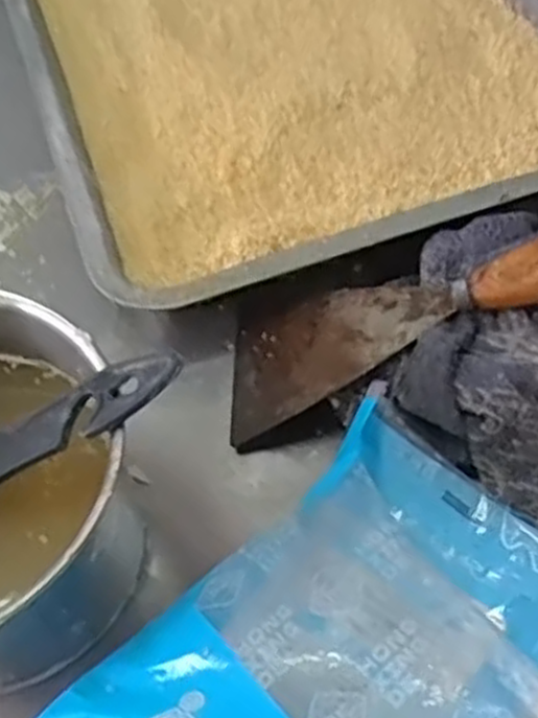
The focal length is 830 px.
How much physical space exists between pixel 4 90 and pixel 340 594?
1.495 ft

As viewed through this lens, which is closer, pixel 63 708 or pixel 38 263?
pixel 63 708

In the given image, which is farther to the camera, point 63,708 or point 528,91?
point 528,91

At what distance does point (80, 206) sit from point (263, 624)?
27.2 cm

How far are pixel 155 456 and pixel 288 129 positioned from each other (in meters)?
0.22

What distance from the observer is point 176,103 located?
1.786 feet

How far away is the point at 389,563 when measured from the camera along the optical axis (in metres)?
0.32

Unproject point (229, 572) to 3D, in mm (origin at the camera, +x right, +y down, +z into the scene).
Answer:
(-16, 90, 342)

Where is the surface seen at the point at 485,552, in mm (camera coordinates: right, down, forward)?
(102, 91, 378)

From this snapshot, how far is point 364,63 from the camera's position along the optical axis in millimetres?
552

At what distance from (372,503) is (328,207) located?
7.90 inches

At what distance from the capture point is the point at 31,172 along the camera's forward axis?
0.56 metres

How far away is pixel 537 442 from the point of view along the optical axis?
37.0 centimetres

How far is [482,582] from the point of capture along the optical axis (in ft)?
1.22

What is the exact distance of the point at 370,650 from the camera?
0.964ft

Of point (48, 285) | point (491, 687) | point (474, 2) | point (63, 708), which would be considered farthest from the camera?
point (474, 2)

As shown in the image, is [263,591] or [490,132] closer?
[263,591]

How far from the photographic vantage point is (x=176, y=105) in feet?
1.78

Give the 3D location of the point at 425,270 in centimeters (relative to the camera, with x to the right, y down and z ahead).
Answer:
(8.3, -4.6, 43.6)

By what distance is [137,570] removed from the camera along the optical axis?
1.300 feet

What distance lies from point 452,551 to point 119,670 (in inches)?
6.31

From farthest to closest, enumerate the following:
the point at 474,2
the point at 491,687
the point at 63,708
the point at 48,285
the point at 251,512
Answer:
the point at 474,2
the point at 48,285
the point at 251,512
the point at 63,708
the point at 491,687

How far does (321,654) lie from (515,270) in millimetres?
195
